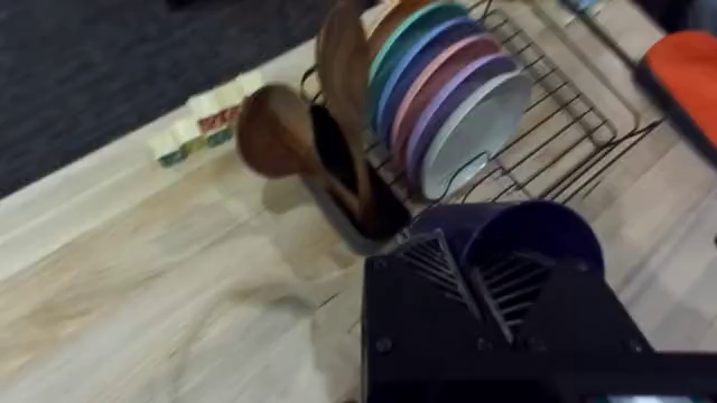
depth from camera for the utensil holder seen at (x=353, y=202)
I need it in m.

0.417m.

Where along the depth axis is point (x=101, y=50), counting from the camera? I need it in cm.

159.6cm.

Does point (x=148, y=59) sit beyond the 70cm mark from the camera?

Yes.

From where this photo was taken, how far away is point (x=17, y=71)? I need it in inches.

60.0in.

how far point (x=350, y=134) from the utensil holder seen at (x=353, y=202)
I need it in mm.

76mm.

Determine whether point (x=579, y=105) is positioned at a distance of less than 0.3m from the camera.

No.

